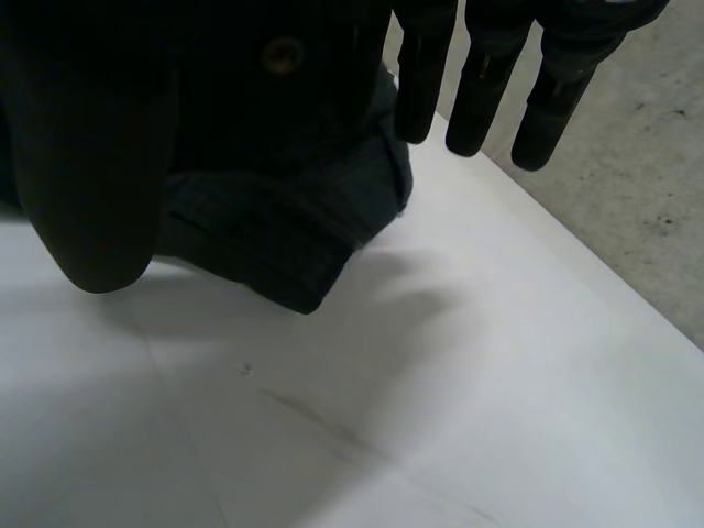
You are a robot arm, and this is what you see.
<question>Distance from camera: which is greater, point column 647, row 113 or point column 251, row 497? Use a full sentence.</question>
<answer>When point column 647, row 113 and point column 251, row 497 are compared by camera distance, the farther is point column 647, row 113.</answer>
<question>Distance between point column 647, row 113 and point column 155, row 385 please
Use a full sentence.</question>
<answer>Between point column 647, row 113 and point column 155, row 385, the distance is 576 mm.</answer>
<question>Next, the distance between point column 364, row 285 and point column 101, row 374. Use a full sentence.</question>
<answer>In the real scene, point column 364, row 285 and point column 101, row 374 are separated by 106 mm, point to point.</answer>
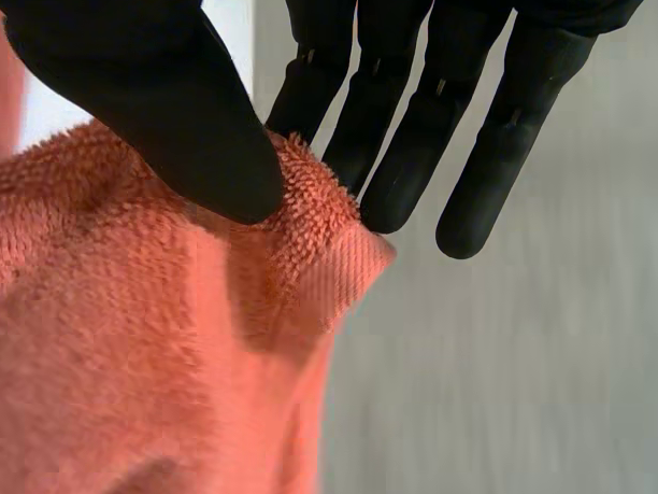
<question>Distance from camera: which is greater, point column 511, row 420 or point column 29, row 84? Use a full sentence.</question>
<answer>When point column 511, row 420 and point column 29, row 84 are compared by camera distance, the farther is point column 511, row 420.</answer>
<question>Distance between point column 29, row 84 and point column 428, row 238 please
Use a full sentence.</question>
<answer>Between point column 29, row 84 and point column 428, row 238, the distance is 457 mm.</answer>
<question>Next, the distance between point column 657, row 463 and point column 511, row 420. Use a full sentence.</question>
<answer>In the real scene, point column 657, row 463 and point column 511, row 420 are separated by 156 mm, point to point.</answer>
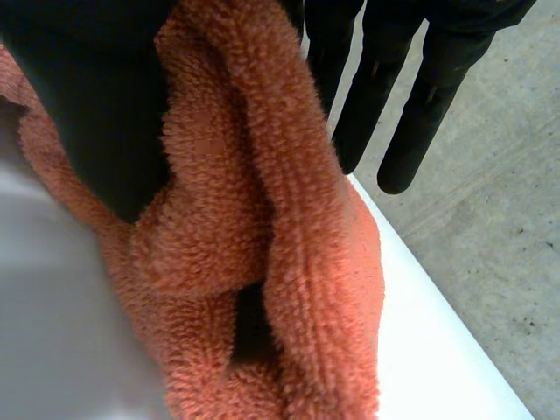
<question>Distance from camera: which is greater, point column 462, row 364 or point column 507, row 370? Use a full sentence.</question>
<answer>When point column 462, row 364 and point column 507, row 370 are compared by camera distance, the farther is point column 507, row 370.</answer>
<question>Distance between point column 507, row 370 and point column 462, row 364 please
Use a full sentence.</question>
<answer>Between point column 507, row 370 and point column 462, row 364, the distance is 211 mm.</answer>
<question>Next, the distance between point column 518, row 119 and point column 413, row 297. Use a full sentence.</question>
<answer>In the real scene, point column 518, row 119 and point column 413, row 297 are separated by 374 mm, point to point.</answer>
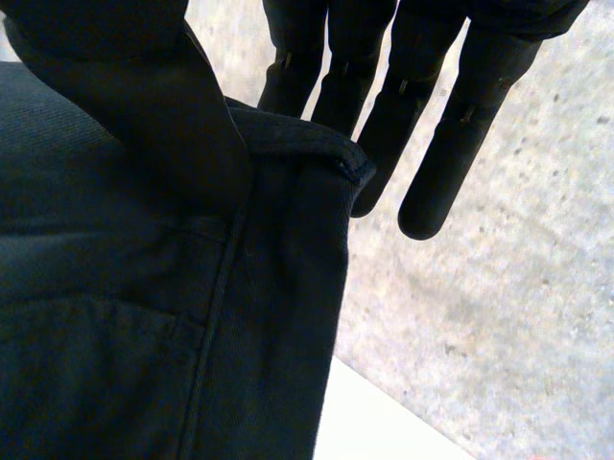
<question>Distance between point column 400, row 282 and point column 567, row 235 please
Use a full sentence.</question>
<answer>Between point column 400, row 282 and point column 567, row 235, the distance is 212 mm.</answer>
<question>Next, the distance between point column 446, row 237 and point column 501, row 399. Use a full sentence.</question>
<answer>In the real scene, point column 446, row 237 and point column 501, row 399 are separated by 223 mm, point to point.</answer>
